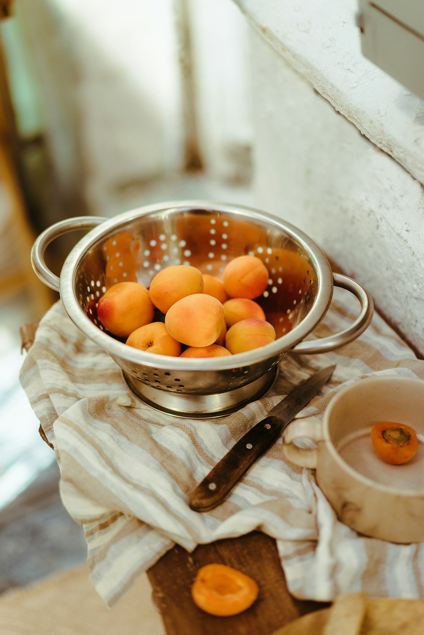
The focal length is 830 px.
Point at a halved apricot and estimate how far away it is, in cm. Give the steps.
Position in the image: (223, 590)
Edge pixels: (192, 586), (257, 595)
Size in pixels = sqrt((257 - 192)**2 + (595 - 586)**2) = 66 px
True size ~ 4.5 cm
Depth = focal length * true size / size in pixels = 830 * 4.5 / 66 = 56.6 cm
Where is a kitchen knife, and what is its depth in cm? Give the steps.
Position in the image: (255, 443)
Edge pixels: (193, 508), (330, 365)
Size in pixels = sqrt((330 - 193)**2 + (508 - 365)**2) = 198 px
True size ~ 15.6 cm
Depth = focal length * true size / size in pixels = 830 * 15.6 / 198 = 65.4 cm
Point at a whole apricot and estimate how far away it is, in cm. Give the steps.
Position in the image: (195, 320)
Edge pixels: (166, 326), (224, 313)
Size in pixels = sqrt((224 - 166)**2 + (326 - 313)**2) = 59 px
True size ~ 4.7 cm
Depth = focal length * true size / size in pixels = 830 * 4.7 / 59 = 66.1 cm
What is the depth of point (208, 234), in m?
0.794
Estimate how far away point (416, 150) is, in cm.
63.6
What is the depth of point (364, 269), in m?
0.809
